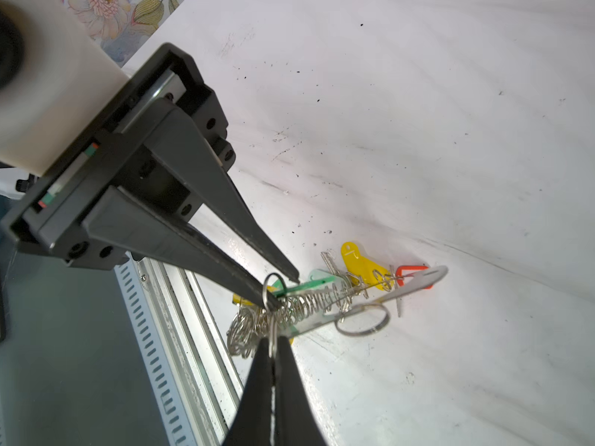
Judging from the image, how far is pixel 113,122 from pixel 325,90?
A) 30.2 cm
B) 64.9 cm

A

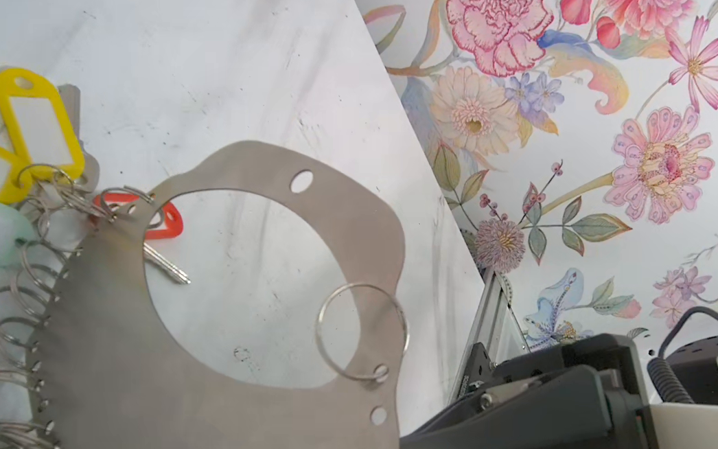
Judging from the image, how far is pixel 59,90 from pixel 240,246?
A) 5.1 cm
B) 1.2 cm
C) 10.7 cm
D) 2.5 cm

C

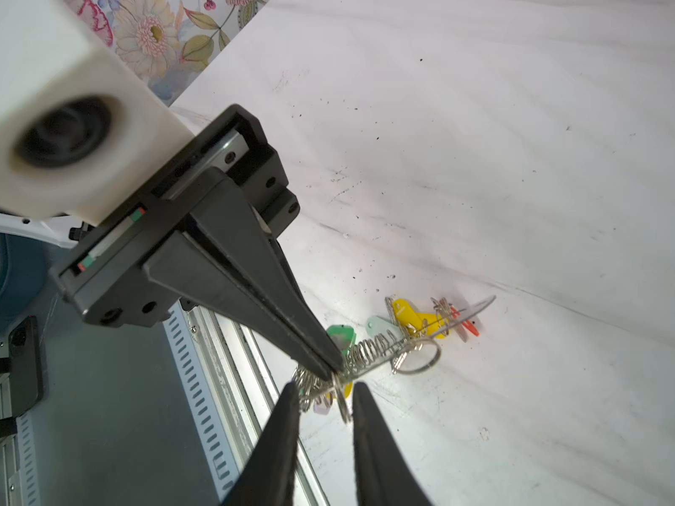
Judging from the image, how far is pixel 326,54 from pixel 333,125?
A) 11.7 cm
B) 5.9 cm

A

